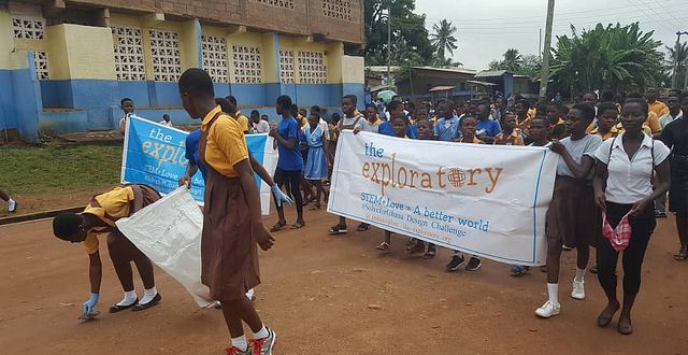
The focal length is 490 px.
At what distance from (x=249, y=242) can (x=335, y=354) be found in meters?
0.98

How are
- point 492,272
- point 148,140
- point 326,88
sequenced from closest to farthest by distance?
point 492,272, point 148,140, point 326,88

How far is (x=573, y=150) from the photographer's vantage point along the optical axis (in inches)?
150

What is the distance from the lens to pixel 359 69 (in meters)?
22.1

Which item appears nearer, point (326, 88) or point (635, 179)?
point (635, 179)

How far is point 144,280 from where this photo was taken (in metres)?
4.05

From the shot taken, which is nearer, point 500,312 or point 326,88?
point 500,312

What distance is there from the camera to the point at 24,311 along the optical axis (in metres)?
4.12

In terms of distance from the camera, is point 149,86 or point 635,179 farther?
point 149,86

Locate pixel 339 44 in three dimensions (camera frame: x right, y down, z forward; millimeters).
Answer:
(-208, -5712, 20953)

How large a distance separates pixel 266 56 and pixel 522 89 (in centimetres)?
2082

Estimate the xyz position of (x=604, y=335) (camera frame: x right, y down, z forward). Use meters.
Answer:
(1.80, 1.09, 3.36)

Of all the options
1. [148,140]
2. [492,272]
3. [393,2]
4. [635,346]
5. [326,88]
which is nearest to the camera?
[635,346]

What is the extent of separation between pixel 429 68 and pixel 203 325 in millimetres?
27773

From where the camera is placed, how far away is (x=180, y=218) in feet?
11.5

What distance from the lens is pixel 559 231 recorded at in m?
3.77

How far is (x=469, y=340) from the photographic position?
3.32m

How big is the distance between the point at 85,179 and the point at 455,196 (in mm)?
8456

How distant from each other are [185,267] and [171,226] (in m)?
0.31

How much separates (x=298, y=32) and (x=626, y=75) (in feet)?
65.8

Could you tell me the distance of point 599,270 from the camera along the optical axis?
345cm

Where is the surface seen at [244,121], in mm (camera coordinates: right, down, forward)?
(-1328, -754, 6504)

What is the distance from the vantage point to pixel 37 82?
11.3 metres
